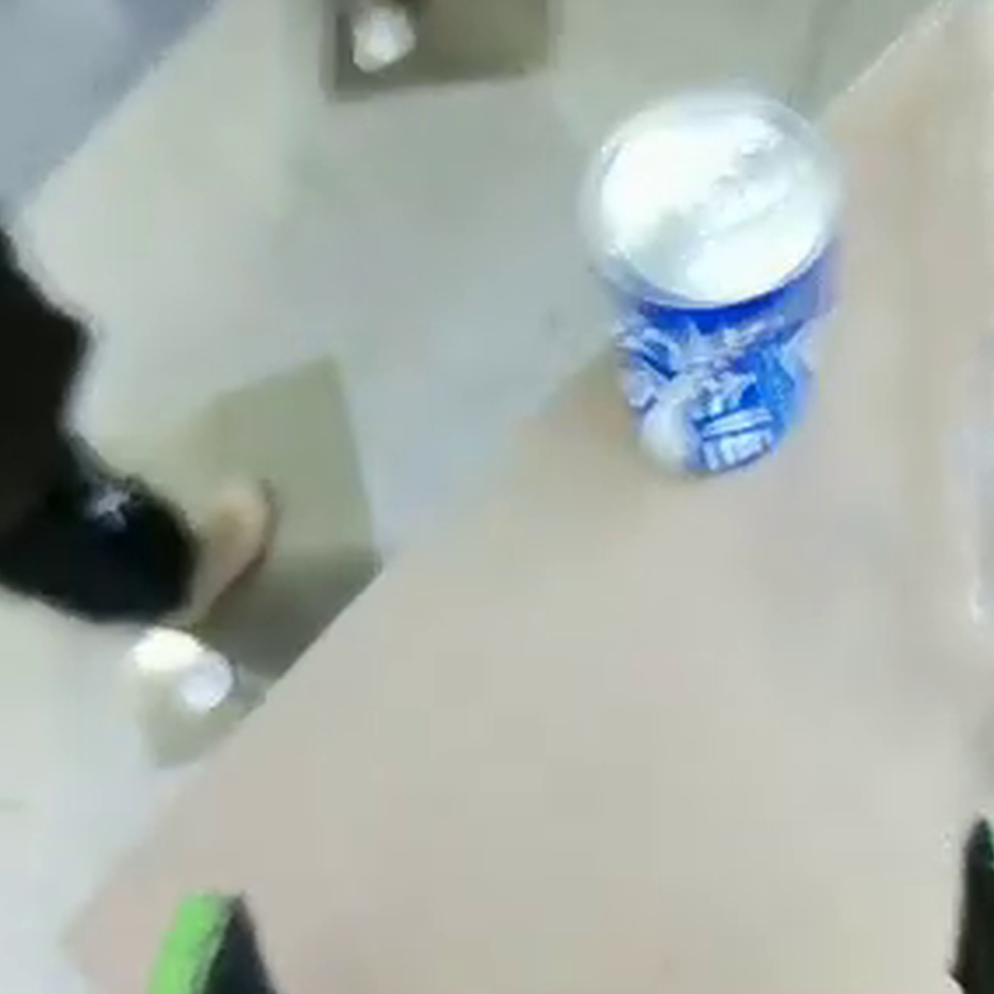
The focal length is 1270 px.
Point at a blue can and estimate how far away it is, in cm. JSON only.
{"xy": [712, 197], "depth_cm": 26.8}
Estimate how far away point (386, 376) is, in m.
1.379
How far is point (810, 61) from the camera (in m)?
1.380
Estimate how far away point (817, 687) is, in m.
0.365
